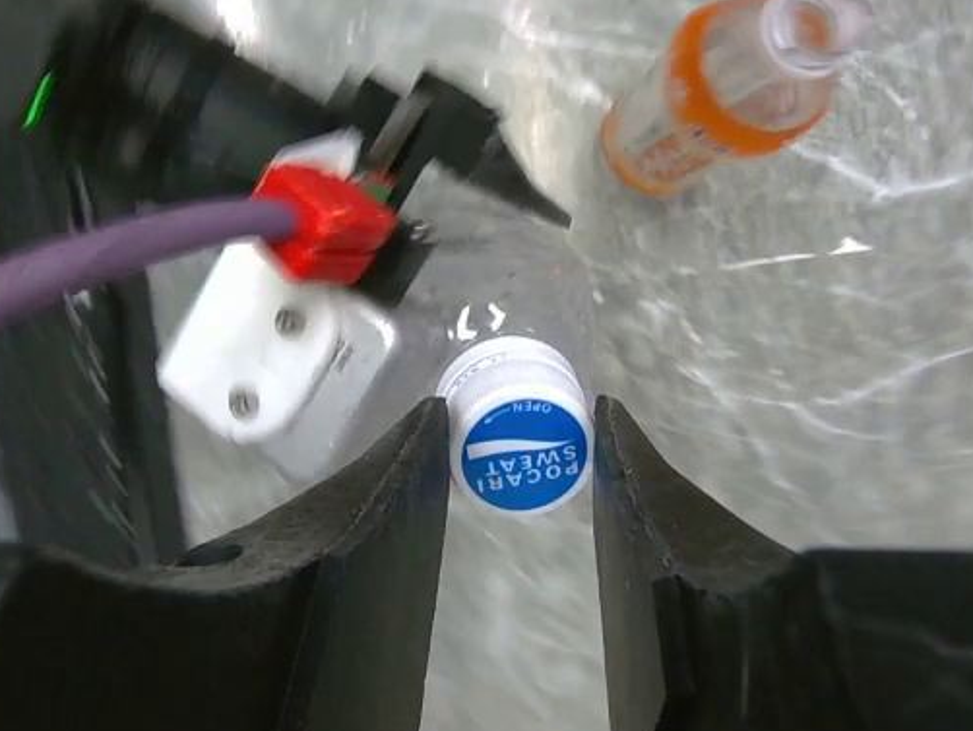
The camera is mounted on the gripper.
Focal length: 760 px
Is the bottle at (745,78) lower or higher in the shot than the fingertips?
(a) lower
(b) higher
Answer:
b
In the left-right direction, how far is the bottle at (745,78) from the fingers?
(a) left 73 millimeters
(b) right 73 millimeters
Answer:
b
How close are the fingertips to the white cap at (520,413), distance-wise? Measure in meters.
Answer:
0.014 meters.
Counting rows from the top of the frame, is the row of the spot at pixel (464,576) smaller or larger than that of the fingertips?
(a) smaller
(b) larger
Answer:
b
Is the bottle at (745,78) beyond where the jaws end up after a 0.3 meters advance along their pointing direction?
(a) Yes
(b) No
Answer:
b
